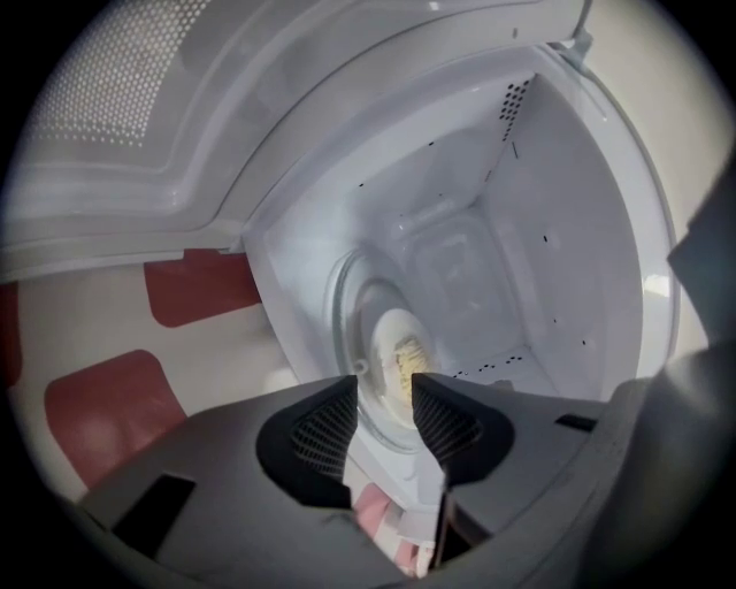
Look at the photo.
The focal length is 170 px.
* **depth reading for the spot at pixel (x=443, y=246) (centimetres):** 29
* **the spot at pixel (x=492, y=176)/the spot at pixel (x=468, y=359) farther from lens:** spot at pixel (x=468, y=359)
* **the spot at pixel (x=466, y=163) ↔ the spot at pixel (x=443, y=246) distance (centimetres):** 18
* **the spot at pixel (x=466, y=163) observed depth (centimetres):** 12
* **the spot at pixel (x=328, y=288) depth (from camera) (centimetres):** 13
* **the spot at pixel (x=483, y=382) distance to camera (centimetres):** 25
